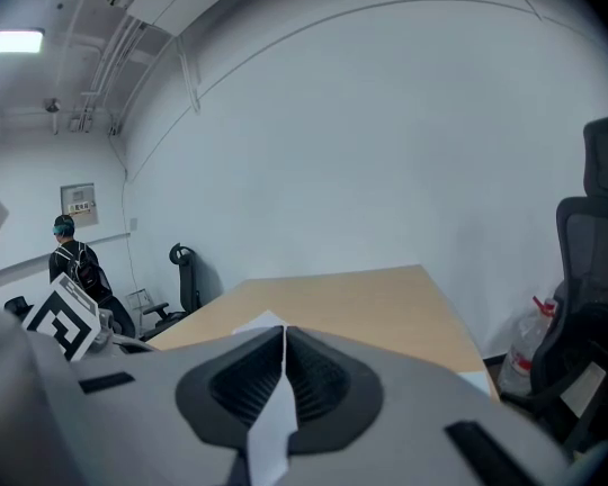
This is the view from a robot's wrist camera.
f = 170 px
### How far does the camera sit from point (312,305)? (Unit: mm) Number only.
622

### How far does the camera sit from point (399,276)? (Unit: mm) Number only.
680

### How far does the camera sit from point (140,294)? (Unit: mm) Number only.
1645

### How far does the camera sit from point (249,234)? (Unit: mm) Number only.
988

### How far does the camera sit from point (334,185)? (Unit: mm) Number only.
770

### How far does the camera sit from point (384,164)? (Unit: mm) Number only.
679

